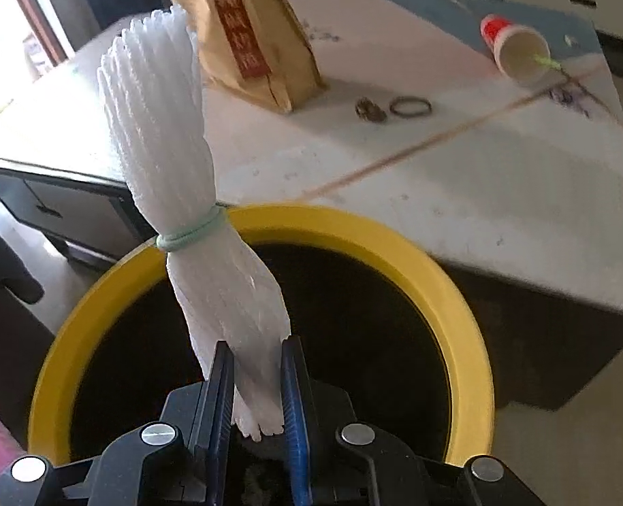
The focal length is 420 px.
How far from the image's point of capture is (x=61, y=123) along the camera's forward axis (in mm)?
681

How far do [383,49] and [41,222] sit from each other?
0.824 meters

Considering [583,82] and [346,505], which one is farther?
[583,82]

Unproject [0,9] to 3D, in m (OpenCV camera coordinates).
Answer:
(-1.830, -1.533, 1.708)

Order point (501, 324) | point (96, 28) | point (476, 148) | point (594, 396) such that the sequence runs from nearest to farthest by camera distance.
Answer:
point (501, 324), point (476, 148), point (594, 396), point (96, 28)

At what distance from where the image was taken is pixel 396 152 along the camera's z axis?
1.432 feet

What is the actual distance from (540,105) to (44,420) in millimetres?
599

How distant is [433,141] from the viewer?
0.439 meters

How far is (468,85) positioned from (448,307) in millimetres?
401

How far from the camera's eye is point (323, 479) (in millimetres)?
70

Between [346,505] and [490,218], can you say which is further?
[490,218]

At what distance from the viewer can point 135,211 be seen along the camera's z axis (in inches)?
21.03

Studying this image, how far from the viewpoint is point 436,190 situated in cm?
39.3

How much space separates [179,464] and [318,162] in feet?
1.319

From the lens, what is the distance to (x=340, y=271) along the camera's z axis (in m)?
0.279

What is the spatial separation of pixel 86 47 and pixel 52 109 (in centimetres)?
41.5

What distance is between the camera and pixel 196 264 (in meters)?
0.110

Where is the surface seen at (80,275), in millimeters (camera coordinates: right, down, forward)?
(-616, 59, 1005)

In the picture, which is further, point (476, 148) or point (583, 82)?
point (583, 82)

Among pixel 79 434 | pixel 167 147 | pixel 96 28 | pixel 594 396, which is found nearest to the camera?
pixel 167 147

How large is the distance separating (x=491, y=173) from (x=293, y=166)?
21.1cm

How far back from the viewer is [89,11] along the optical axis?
134.5 cm

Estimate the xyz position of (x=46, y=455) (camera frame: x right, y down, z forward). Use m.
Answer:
(-0.157, 0.125, 0.196)
